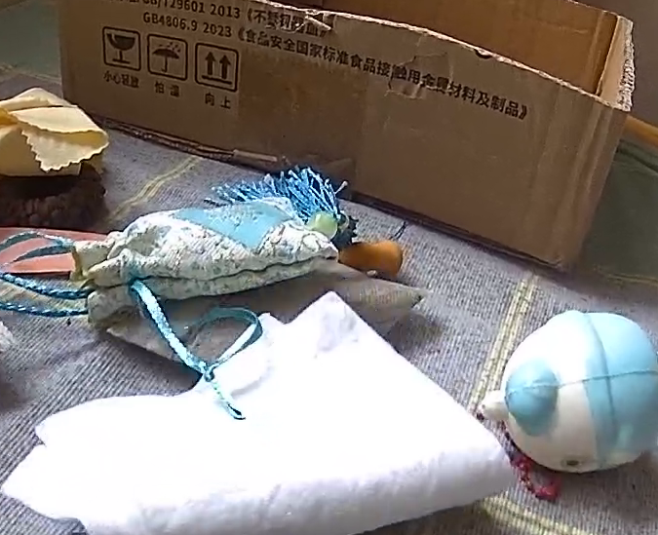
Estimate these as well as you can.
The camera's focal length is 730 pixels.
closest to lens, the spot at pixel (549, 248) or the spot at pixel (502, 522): spot at pixel (502, 522)
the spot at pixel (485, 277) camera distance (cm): 27
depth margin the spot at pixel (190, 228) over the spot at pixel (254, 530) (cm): 8
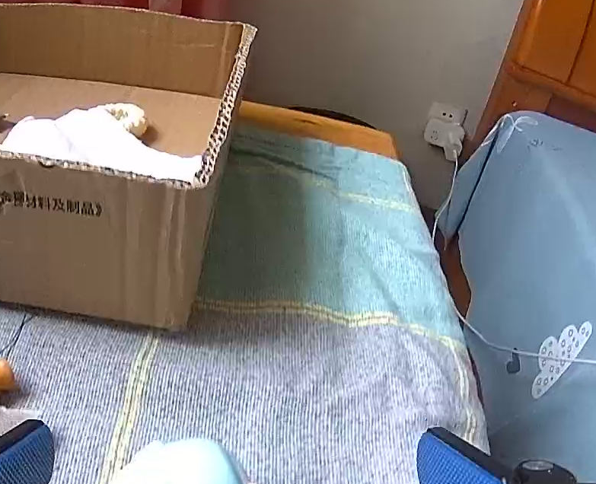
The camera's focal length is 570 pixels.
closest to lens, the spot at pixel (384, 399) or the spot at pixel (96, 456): spot at pixel (96, 456)
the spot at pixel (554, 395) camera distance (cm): 64
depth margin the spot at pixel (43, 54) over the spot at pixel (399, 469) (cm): 19
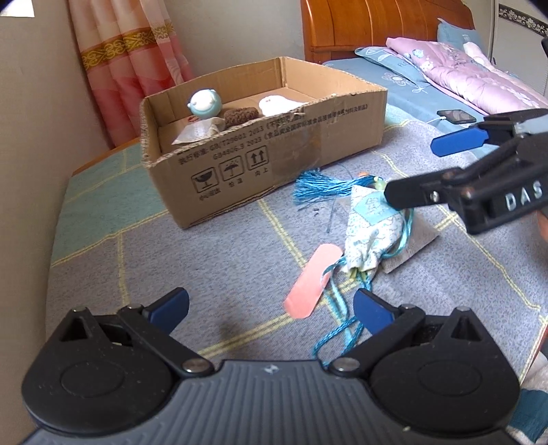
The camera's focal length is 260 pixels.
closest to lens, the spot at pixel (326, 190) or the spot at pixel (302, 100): spot at pixel (326, 190)
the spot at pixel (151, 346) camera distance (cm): 7
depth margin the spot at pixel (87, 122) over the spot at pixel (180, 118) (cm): 12
